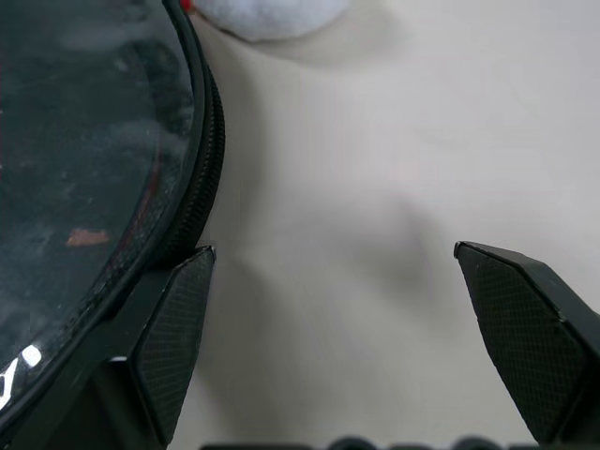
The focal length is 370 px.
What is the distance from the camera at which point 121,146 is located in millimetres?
110

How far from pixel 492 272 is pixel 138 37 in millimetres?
129

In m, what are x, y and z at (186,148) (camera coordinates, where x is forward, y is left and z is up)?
(0.105, 0.031, 0.022)

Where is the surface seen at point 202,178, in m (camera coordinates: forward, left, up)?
(0.105, 0.026, 0.013)

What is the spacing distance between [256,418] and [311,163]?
0.086 m

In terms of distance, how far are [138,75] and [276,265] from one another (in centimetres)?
7.6

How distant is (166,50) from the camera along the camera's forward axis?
0.389 ft

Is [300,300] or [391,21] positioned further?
[391,21]

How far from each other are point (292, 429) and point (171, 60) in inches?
4.61

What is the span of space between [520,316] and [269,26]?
136 mm

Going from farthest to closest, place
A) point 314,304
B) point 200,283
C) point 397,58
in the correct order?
point 397,58 → point 314,304 → point 200,283

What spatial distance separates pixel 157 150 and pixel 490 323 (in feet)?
0.327

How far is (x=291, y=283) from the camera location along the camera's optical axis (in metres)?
0.119

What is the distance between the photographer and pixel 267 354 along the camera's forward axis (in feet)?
0.356

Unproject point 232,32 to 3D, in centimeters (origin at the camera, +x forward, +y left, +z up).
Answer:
(15.2, 2.6, 8.0)

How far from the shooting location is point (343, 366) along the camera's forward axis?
11.2 cm

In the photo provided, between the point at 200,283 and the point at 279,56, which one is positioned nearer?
the point at 200,283

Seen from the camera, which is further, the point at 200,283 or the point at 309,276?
the point at 309,276

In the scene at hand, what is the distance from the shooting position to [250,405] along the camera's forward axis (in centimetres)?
10.2

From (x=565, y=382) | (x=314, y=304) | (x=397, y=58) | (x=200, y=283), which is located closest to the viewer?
(x=565, y=382)

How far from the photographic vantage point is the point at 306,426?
4.08 inches

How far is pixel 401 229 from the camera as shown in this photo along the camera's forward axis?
0.134 meters

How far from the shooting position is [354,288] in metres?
0.122
